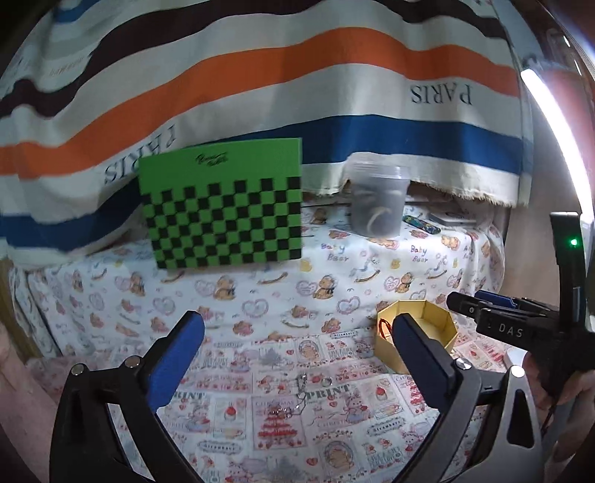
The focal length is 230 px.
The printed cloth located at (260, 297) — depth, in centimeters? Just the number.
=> 29.5
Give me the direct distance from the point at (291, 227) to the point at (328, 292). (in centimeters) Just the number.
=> 11.7
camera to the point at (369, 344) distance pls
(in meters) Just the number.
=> 0.306
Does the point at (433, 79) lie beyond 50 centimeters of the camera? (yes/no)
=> no
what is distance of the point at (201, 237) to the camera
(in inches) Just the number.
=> 9.0
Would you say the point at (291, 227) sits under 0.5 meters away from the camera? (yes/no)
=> yes
